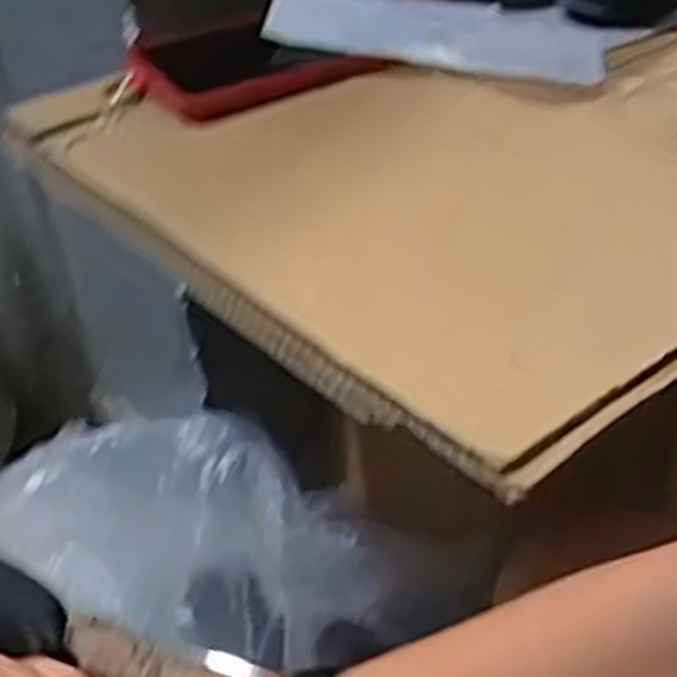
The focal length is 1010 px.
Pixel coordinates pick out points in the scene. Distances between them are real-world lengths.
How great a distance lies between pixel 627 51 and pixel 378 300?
24.0cm

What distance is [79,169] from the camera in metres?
0.608

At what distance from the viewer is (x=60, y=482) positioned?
2.932 feet

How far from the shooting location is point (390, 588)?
79.1 cm

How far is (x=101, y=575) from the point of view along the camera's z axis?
897mm

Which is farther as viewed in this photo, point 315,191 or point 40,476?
point 40,476

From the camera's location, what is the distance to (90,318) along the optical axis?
1.060 metres

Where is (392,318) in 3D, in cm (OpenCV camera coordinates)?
(3.8, -1.3, 70.0)

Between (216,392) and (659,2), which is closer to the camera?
(659,2)

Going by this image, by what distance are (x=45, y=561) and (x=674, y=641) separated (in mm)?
684

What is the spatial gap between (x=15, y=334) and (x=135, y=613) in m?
0.476

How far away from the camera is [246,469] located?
81.2 centimetres

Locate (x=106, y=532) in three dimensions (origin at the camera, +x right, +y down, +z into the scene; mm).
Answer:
(-198, 168, 895)

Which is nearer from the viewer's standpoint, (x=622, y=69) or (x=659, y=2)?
(x=622, y=69)

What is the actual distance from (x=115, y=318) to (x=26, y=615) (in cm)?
55.7

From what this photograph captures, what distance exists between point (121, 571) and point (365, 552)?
0.251m

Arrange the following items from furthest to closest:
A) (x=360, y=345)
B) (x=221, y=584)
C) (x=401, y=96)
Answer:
(x=221, y=584)
(x=360, y=345)
(x=401, y=96)

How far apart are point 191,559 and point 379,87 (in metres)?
0.454

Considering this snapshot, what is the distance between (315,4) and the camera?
718 millimetres

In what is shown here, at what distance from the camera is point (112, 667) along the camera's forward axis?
2.042 feet

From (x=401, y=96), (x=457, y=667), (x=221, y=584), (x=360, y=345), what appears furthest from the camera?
(x=221, y=584)

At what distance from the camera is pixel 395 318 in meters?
0.700

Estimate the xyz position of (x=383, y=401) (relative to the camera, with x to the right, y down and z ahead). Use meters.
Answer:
(0.019, 0.026, 0.424)
